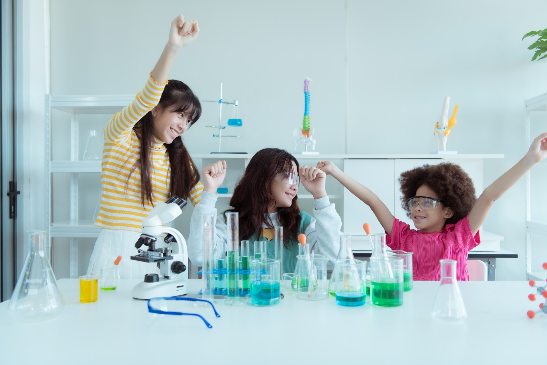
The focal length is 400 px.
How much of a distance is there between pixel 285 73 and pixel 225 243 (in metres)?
1.85

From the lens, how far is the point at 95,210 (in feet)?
10.3

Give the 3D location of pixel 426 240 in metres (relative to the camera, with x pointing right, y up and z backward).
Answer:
(0.69, -0.26, -1.79)

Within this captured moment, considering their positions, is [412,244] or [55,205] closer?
[412,244]

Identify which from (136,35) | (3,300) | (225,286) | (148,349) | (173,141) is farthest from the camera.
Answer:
(136,35)

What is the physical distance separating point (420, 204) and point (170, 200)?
1.11 m

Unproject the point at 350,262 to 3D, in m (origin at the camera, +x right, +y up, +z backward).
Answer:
(0.23, -0.24, -1.16)

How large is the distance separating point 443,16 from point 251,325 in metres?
2.96

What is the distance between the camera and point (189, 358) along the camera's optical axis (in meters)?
0.83

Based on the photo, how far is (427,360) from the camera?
2.69ft

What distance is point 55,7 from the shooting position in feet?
10.5

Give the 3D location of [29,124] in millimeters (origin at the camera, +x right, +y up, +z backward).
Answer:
(-1755, 414, -2846)

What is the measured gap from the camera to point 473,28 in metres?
3.03

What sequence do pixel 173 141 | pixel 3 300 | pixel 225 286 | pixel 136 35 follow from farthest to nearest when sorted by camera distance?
pixel 136 35, pixel 3 300, pixel 173 141, pixel 225 286

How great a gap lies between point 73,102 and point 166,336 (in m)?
2.29

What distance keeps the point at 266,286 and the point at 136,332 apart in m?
0.38

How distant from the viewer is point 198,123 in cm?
320

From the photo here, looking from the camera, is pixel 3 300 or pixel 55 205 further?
pixel 55 205

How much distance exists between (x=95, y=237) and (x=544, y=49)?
3383 millimetres

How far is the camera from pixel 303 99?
10.2 feet

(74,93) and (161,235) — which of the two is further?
(74,93)

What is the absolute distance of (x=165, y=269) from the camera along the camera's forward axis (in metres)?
1.30

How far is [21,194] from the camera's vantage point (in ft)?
9.29
